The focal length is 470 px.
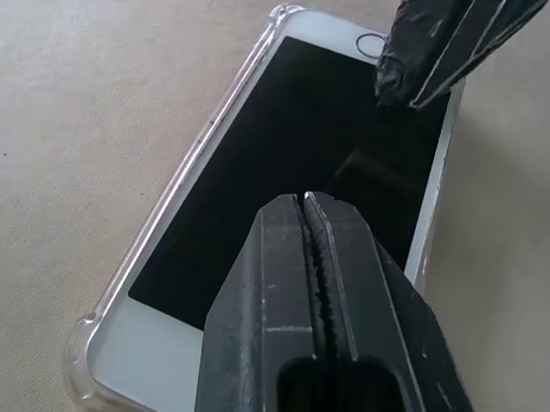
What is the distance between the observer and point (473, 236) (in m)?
0.124

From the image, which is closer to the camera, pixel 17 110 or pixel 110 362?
pixel 110 362

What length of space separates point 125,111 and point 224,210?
4.4cm

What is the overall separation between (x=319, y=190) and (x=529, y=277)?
2.26 inches

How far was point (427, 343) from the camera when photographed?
2.36 inches

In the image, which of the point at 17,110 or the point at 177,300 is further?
the point at 17,110

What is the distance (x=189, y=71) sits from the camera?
14.3 cm

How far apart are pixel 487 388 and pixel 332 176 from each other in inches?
2.37

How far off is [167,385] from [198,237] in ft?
0.110

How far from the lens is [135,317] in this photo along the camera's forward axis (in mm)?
100

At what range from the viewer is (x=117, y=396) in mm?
92

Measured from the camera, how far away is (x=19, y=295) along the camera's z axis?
0.100m

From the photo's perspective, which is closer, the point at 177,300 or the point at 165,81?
the point at 177,300

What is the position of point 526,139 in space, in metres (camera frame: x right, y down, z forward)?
(0.079, -0.021, 0.147)

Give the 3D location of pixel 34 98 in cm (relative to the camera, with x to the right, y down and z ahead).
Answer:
(-6.8, -3.1, 12.9)

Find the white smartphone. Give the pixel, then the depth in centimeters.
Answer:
(270,169), 12.4 centimeters

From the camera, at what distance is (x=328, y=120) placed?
0.134 metres

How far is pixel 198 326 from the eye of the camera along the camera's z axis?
10.0 cm

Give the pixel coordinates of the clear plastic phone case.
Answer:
(88,358)
